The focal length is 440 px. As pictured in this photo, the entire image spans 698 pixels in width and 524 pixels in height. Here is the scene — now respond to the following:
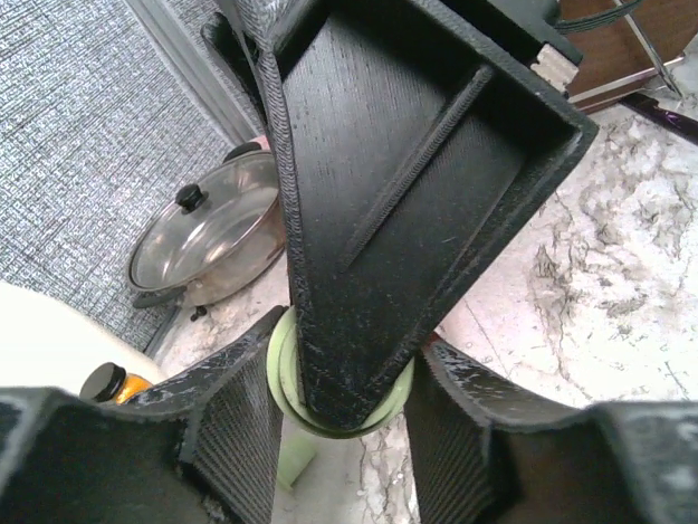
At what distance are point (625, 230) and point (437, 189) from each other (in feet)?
1.153

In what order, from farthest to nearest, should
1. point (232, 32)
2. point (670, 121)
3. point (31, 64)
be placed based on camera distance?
point (31, 64), point (670, 121), point (232, 32)

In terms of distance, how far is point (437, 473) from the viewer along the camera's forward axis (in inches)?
3.03

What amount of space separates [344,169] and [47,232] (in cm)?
61.6

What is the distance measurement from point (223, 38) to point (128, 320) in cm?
59.4

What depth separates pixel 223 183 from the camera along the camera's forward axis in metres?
0.691

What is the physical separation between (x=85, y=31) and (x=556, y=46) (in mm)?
749

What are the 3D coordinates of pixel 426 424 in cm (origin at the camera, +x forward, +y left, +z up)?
(8.9, -1.6, -3.3)

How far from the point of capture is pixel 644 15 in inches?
16.12

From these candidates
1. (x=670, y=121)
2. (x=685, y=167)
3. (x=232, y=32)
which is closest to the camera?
(x=232, y=32)

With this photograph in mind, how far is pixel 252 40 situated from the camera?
0.086 m

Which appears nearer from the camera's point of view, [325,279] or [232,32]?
[325,279]

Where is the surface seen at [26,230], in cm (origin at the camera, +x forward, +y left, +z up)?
(54.5, 40.7, 3.9)

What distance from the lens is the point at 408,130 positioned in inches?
3.73

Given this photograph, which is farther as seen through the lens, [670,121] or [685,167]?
[670,121]

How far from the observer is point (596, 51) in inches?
17.21

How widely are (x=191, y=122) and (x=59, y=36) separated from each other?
0.756 feet

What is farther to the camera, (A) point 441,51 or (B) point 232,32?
(B) point 232,32

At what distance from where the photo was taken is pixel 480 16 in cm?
9.7

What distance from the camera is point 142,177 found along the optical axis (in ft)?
2.285

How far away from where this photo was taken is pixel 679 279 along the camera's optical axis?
32.1 cm

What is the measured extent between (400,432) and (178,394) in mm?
299

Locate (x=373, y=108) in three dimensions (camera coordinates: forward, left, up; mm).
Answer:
(94, -5, 33)
